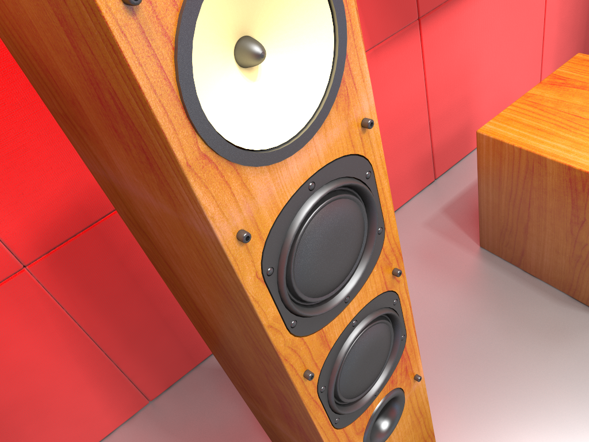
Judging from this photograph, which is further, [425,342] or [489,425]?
[425,342]

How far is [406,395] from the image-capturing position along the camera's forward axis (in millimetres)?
780

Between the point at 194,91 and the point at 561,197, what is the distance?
2.89 feet

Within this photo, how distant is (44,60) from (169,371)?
3.16 ft

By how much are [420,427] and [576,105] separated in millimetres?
714

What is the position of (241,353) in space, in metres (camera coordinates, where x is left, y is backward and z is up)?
(0.06, -0.62, -0.16)

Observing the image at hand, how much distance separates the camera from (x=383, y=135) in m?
1.31

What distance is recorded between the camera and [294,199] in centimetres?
44

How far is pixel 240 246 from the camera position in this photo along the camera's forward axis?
412 millimetres

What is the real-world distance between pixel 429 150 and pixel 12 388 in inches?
45.9

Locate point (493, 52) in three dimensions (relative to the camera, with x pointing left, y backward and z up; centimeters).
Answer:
(-56, -143, 47)

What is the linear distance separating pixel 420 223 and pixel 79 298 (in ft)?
2.93

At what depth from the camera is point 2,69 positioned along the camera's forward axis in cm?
75

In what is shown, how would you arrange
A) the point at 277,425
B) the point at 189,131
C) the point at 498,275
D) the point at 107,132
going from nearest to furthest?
the point at 189,131 < the point at 107,132 < the point at 277,425 < the point at 498,275

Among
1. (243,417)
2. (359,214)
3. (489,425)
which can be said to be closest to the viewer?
(359,214)

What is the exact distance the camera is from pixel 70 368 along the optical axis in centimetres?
105

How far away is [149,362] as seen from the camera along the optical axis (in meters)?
1.17

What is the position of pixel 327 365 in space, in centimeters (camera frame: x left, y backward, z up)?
(-4, -58, -16)

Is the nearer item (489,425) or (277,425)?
(277,425)

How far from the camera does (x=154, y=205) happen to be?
45 centimetres

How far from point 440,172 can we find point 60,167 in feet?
3.51

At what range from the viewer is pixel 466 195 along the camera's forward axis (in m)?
1.45

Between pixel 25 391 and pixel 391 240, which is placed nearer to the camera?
pixel 391 240
